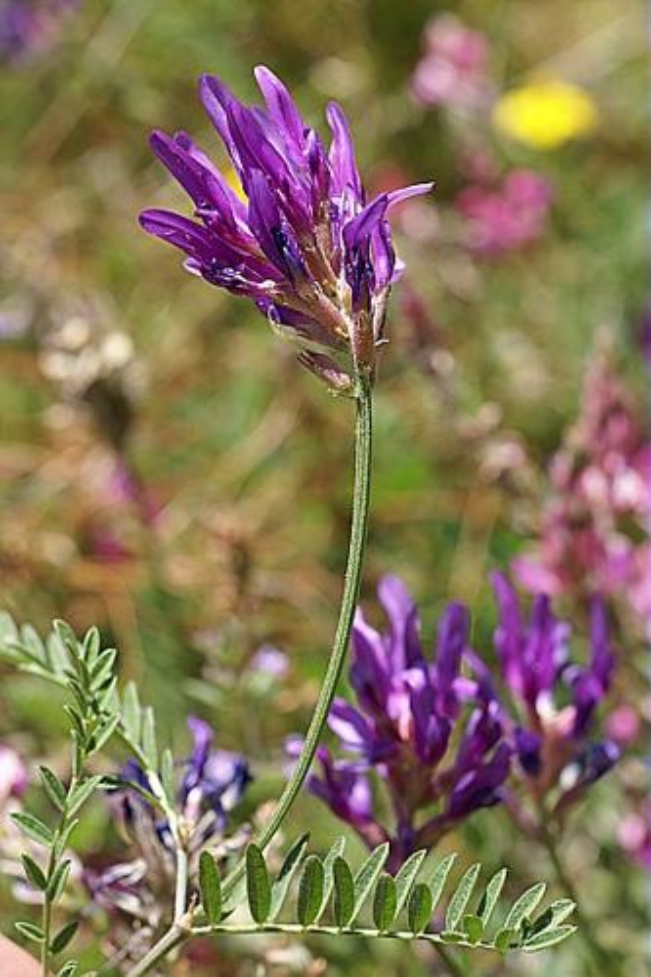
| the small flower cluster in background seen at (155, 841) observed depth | 295 mm |
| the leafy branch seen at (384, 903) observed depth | 264 mm |
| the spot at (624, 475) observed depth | 406 mm |
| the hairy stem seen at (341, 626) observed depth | 250 mm |
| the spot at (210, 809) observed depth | 300 mm |
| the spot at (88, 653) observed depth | 270 mm |
